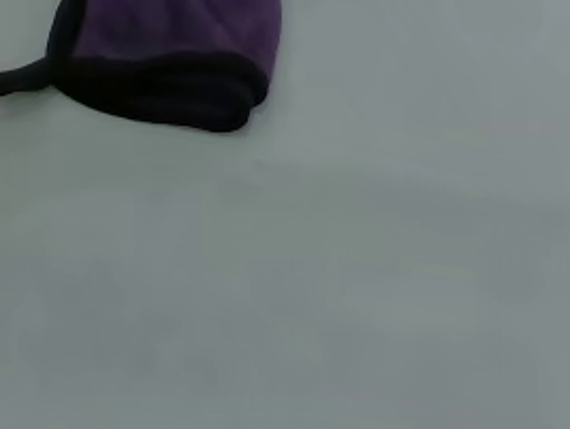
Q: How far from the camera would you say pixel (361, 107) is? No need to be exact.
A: 58 centimeters.
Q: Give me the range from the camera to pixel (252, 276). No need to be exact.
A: 53 centimeters.
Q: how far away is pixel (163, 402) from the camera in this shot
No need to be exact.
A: 50 centimeters.
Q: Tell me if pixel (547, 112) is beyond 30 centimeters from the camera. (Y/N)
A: Y.
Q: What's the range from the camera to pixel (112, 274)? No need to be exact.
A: 53 centimeters.
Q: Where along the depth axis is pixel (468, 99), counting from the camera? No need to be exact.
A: 58 centimeters.
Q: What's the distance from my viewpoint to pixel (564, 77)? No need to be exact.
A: 59 centimeters.
